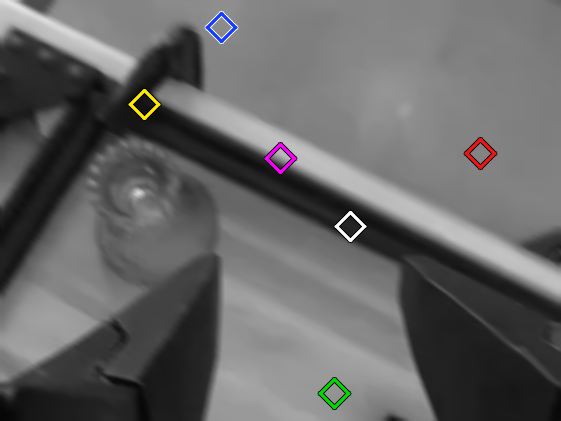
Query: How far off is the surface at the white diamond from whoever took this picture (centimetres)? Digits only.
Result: 30.9
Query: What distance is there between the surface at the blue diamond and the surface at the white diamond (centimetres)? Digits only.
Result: 108.7
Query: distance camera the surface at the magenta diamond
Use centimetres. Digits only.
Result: 31.4
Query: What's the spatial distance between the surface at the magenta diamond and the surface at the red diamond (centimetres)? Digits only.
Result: 106.8
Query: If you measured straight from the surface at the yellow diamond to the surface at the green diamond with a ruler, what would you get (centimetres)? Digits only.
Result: 19.4
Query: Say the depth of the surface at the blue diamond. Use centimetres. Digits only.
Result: 127.6
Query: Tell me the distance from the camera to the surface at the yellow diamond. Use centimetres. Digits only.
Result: 29.9
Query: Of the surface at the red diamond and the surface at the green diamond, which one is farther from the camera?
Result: surface at the red diamond
